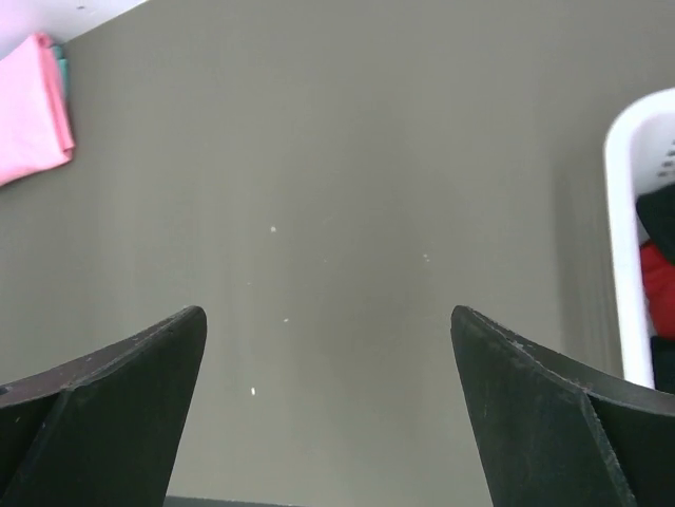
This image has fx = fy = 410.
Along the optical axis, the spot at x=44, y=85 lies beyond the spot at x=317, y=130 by 166 mm.
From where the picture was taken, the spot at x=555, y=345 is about 357 mm away.
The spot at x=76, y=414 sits 74 mm from the camera.
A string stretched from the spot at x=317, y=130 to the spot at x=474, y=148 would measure 177 mm.
